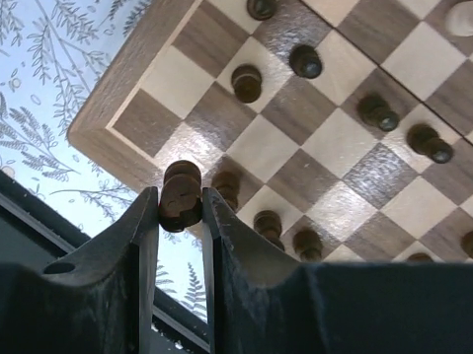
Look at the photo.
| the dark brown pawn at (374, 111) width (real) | 1.3 cm |
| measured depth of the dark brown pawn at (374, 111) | 18.9 cm |
